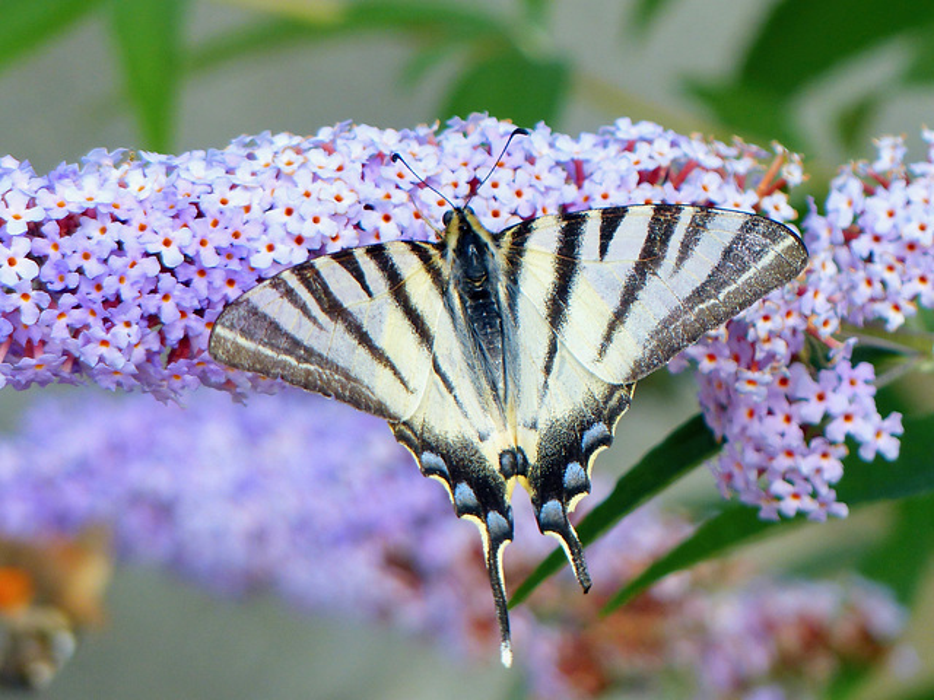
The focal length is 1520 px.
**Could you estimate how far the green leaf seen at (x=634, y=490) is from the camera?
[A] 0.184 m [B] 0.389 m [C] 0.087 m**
A

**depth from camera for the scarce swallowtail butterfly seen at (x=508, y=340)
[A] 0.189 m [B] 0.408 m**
A

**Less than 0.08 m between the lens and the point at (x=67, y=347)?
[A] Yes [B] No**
B

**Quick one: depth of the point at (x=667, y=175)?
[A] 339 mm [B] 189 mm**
B

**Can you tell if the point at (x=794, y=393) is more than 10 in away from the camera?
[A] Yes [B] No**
B

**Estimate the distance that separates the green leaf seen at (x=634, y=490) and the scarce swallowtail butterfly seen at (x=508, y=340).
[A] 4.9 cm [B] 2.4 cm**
B

